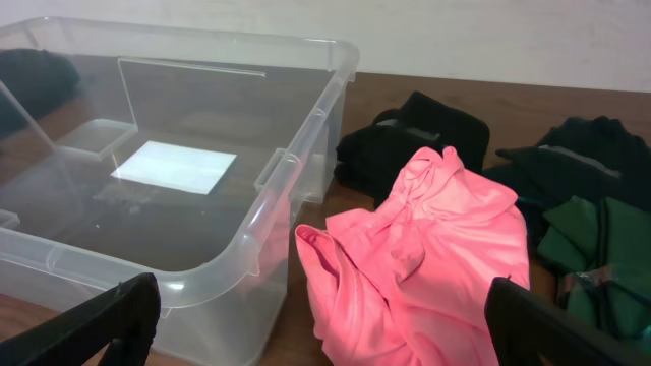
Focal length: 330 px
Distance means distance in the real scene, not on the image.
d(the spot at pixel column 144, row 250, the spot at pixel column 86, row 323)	0.250 m.
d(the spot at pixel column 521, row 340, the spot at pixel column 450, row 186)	0.218 m.
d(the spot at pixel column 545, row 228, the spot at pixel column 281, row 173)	0.244 m.
